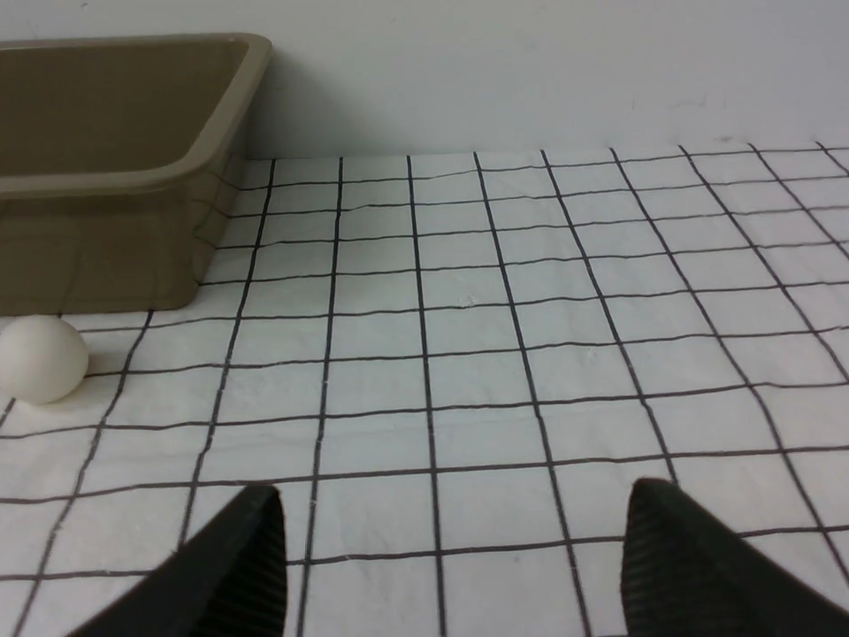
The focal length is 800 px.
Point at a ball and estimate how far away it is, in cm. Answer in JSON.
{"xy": [38, 358], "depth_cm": 34.9}
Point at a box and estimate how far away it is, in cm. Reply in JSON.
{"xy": [199, 159], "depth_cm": 36.5}
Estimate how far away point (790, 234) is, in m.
0.465
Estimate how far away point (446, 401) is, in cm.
35.9
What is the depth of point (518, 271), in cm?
44.6
